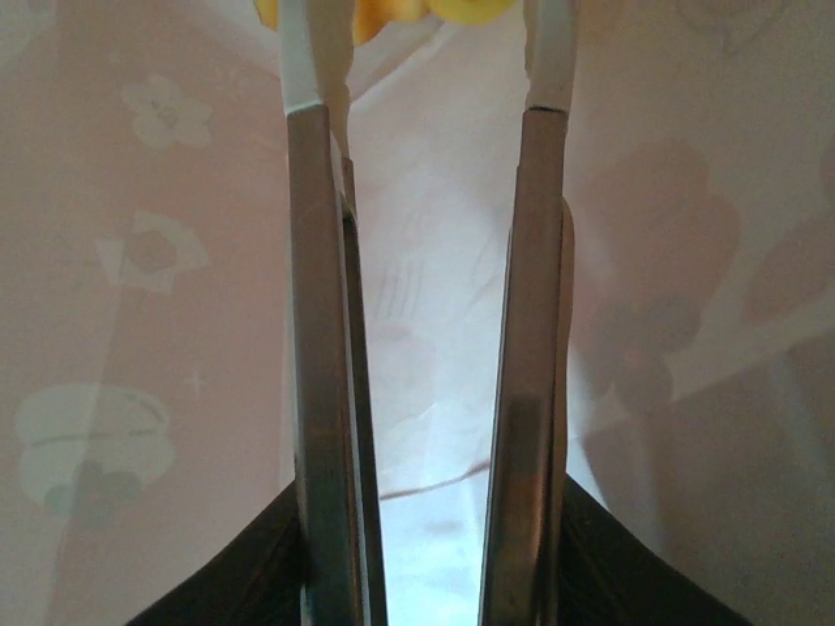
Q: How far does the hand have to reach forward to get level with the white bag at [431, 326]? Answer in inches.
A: 5.5 in.
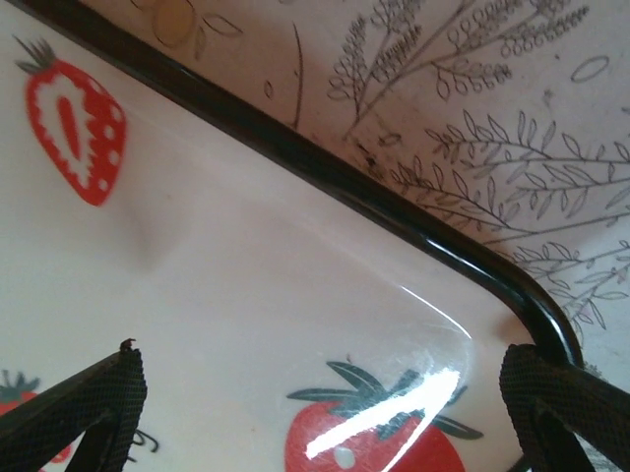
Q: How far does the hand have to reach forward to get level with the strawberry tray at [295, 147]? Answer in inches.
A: 1.1 in.
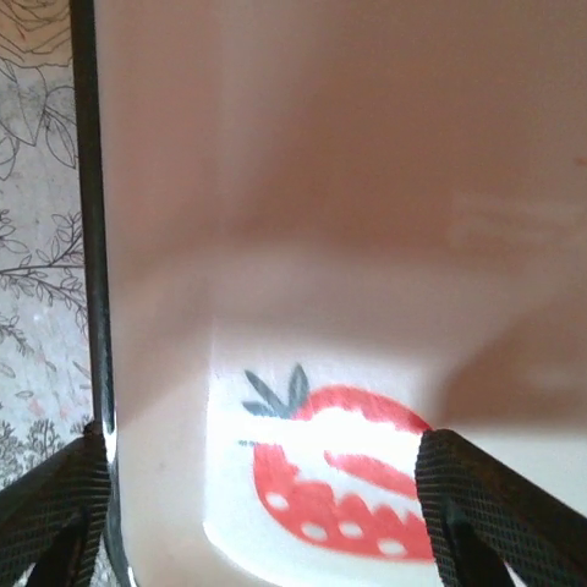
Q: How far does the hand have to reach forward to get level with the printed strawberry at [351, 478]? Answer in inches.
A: 0.4 in.
